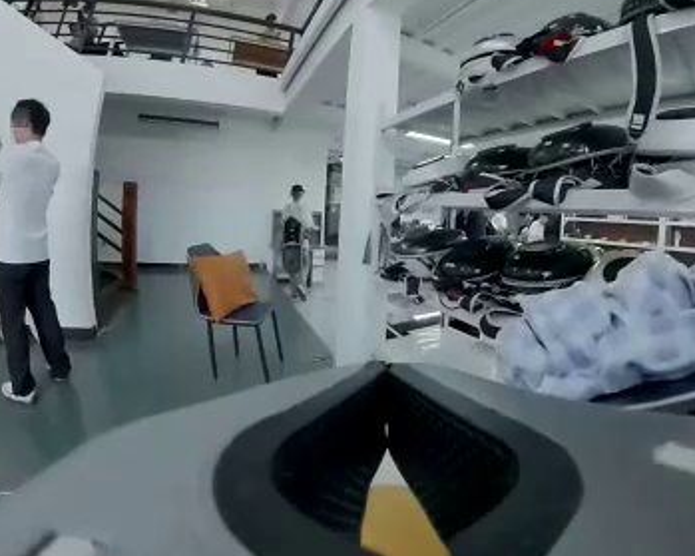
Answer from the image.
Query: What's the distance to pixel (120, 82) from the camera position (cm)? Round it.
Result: 256cm.
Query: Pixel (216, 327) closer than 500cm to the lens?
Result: Yep.
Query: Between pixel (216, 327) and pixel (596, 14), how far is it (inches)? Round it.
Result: 150in.
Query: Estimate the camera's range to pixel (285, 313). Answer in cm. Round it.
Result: 303cm.
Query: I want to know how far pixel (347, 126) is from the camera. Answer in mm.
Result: 1641mm.
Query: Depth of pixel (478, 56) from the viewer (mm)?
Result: 823mm.
